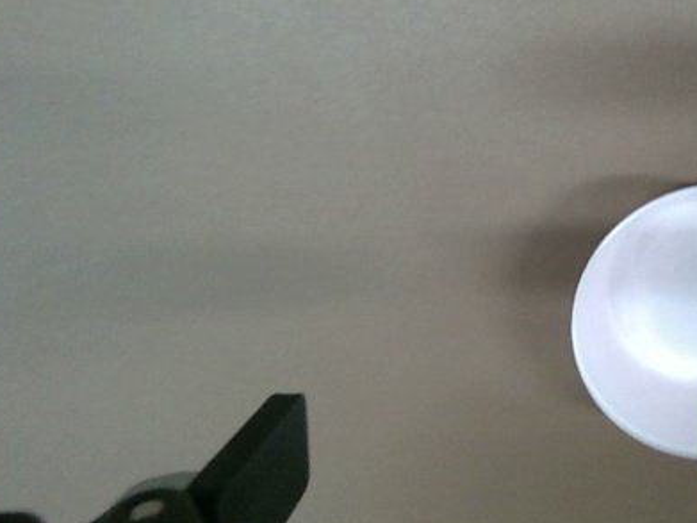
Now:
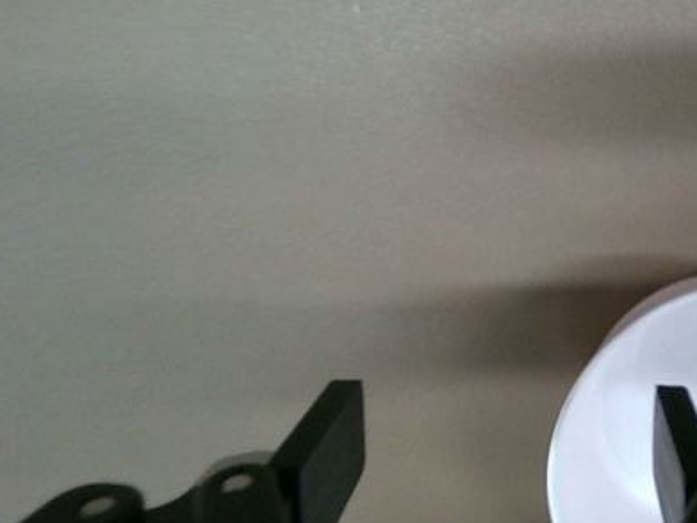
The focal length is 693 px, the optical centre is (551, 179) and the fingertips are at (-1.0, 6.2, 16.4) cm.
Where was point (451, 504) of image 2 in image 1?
[489, 365]
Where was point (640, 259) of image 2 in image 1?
[638, 179]
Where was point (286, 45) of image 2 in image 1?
[382, 18]
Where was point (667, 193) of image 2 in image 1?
[659, 131]
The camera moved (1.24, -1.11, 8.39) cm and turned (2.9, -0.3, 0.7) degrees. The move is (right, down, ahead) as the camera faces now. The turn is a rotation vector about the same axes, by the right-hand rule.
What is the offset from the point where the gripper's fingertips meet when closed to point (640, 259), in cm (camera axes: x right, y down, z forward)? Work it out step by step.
Match in image 1: (638, 179)
Lens distortion: small
With the camera's turn undone = (638, 179) rotated by (-2.9, 0.3, -0.7) degrees = (642, 213)
Shift in y = 213 − 259 = -46 px
Pixels from centre = 213 − 179 = 34 px
Depth = (focal length × move down − pixels from centre × move ahead) / shift = (693 × (-1.11) − 34 × 8.39) / (-46) = (-769.23 − 285.26) / (-46) = -1054.49 / (-46) = 22.9 cm
Right of the camera = (x − centre x) × depth / focal length = (640 − 551) × 22.9 / 693 = 2.9 cm
Down from the camera = (y − centre y) × depth / focal length = (259 − 179) × 22.9 / 693 = 2.6 cm
From the fingertips = (right, down, depth) − fingertips = (2.9, 2.6, 22.9) − (-1.0, 6.2, 16.4) = (3.9, -3.6, 6.5) cm
Would closing now pinch that exact spot? no
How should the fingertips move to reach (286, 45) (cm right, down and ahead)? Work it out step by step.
Match in image 1: (382, 18)
Lens distortion: small
With the camera's turn undone = (382, 18) rotated by (-2.9, 0.3, -0.7) degrees = (386, 57)
Shift in x = 386 − 286 = 100 px
Pixels from centre = 386 − 551 = -165 px
Depth = (focal length × move right − pixels from centre × move ahead) / shift = (693 × 1.24 − (-165) × 8.39) / 100 = (859.32 − (-1384.35)) / 100 = 2243.67 / 100 = 22.4 cm
Right of the camera = (x − centre x) × depth / focal length = (286 − 551) × 22.4 / 693 = -8.6 cm
Down from the camera = (y − centre y) × depth / focal length = (45 − 179) × 22.4 / 693 = -4.3 cm
From the fingertips = (right, down, depth) − fingertips = (-8.6, -4.3, 22.4) − (-1.0, 6.2, 16.4) = (-7.6, -10.5, 6.0) cm
Would closing now pinch that exact spot? no
